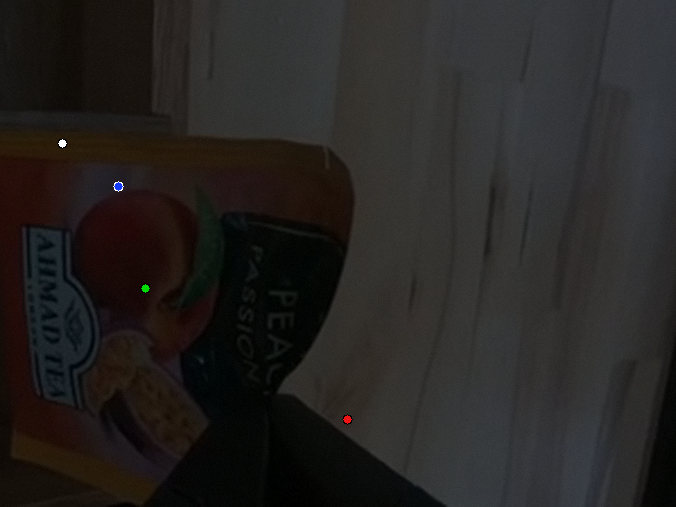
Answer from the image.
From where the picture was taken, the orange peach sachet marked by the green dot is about 11.1 centimeters away.
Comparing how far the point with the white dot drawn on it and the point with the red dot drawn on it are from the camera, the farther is the point with the red dot drawn on it.
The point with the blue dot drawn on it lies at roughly 11.0 centimeters from the camera.
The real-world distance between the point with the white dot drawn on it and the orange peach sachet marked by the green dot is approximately 2.7 centimeters.
